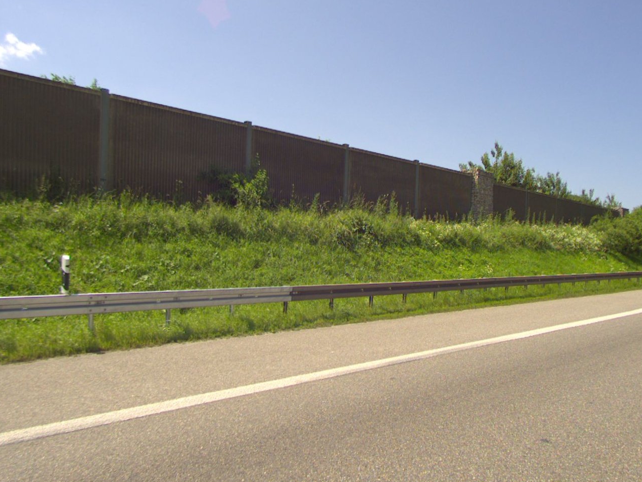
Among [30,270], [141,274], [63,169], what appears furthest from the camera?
[63,169]

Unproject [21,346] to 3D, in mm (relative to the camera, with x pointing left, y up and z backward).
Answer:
(4265, -1440, -7046)

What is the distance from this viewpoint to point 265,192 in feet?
56.6

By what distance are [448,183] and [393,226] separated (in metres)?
7.88

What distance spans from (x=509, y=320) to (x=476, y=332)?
2112 mm

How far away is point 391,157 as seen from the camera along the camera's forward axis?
75.5ft

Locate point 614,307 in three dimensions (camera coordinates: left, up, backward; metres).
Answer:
(-8.17, -1.79, -14.00)

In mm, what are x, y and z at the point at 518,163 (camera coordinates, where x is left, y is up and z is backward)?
(-13776, 5218, -35204)

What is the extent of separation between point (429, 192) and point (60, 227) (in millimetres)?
17785

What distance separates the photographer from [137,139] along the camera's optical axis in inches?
590

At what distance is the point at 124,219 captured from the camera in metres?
12.9

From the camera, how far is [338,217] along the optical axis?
18014 millimetres

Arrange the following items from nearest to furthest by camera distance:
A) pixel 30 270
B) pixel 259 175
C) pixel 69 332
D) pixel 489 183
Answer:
pixel 69 332 < pixel 30 270 < pixel 259 175 < pixel 489 183

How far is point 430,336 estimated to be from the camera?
894 centimetres

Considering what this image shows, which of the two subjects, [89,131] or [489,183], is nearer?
[89,131]

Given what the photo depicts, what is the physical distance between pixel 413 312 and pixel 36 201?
9507 mm

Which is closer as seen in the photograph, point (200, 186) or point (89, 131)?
point (89, 131)

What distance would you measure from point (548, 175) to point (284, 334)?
40.8 meters

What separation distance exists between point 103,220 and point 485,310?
32.8ft

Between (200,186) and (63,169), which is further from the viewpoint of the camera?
(200,186)

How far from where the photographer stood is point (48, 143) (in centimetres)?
1335

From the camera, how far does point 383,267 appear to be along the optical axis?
1729cm

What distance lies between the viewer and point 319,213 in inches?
726
